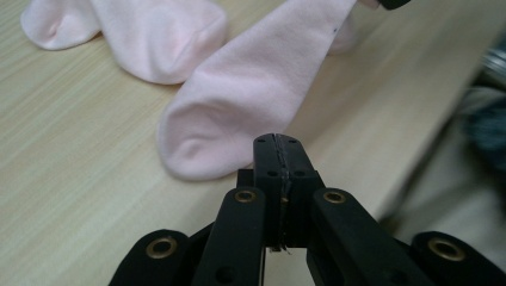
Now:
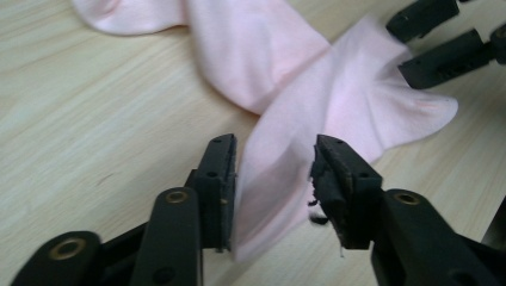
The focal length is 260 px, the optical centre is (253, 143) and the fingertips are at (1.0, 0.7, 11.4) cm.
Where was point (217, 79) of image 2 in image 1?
[123, 62]
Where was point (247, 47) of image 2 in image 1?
[149, 34]
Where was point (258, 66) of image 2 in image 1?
[155, 45]
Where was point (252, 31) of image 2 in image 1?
[152, 22]
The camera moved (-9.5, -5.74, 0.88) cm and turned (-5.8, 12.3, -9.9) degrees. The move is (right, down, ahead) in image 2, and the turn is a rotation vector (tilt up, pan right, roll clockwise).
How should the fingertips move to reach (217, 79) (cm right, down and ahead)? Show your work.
In image 1: (123, 62)
Lens distortion: small
With the camera's turn undone = (123, 62) rotated by (5.8, -12.3, 9.9) degrees = (58, -13)
Disparity in x = 58 − 217 = -159 px
Pixels from centre = 58 − 253 = -195 px
Depth = (focal length × move right − pixels from centre × move ahead) / disparity = (260 × (-9.5) − (-195) × 0.88) / (-159) = (-2470 − (-171.6)) / (-159) = -2298.4 / (-159) = 14.5 cm
Right of the camera = (x − centre x) × depth / focal length = (217 − 253) × 14.5 / 260 = -2.0 cm
Down from the camera = (y − centre y) × depth / focal length = (79 − 143) × 14.5 / 260 = -3.6 cm
From the fingertips = (right, down, depth) − fingertips = (-2.0, -3.6, 14.5) − (1.0, 0.7, 11.4) = (-3.0, -4.3, 3.1) cm
Would the fingertips close on that exact spot? no
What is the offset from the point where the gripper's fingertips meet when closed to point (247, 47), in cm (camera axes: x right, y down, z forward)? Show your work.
In image 1: (149, 34)
Lens distortion: small
With the camera's turn undone = (149, 34) rotated by (5.8, -12.3, 9.9) degrees = (96, -38)
Disparity in x = 96 − 247 = -151 px
Pixels from centre = 96 − 253 = -157 px
Depth = (focal length × move right − pixels from centre × move ahead) / disparity = (260 × (-9.5) − (-157) × 0.88) / (-151) = (-2470 − (-138.16)) / (-151) = -2331.84 / (-151) = 15.4 cm
Right of the camera = (x − centre x) × depth / focal length = (247 − 253) × 15.4 / 260 = -0.4 cm
Down from the camera = (y − centre y) × depth / focal length = (47 − 143) × 15.4 / 260 = -5.7 cm
From the fingertips = (right, down, depth) − fingertips = (-0.4, -5.7, 15.4) − (1.0, 0.7, 11.4) = (-1.4, -6.4, 4.0) cm
Would the fingertips close on that exact spot? no
